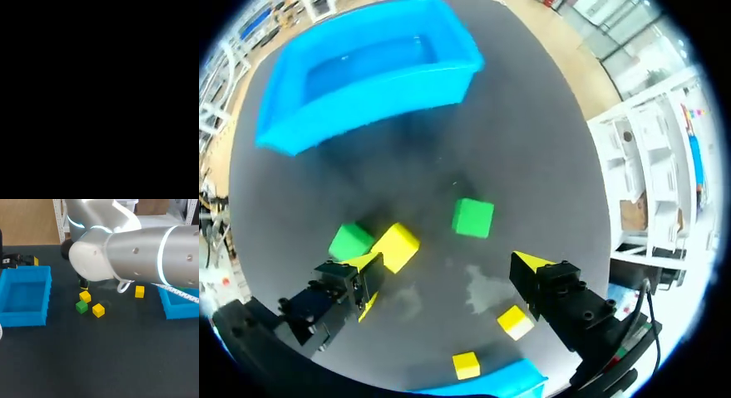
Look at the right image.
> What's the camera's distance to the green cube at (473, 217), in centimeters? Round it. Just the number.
15
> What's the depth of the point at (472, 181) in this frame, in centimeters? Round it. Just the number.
18
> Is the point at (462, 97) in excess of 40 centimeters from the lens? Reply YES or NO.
NO
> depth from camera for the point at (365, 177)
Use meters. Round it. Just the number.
0.16
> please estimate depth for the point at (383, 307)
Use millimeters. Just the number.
151
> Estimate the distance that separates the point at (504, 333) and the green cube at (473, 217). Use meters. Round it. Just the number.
0.17
